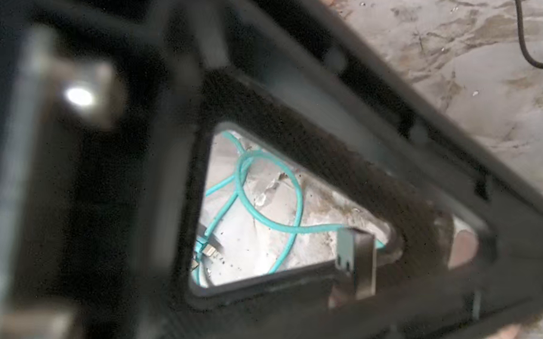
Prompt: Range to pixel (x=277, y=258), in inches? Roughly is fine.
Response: 10 inches

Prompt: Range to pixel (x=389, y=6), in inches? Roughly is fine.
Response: 11 inches

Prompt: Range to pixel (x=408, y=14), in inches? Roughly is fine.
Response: 10 inches

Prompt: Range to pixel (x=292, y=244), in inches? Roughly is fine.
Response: 10 inches

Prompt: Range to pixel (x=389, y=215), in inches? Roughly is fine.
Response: 4 inches

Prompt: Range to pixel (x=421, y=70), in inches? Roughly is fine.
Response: 10 inches

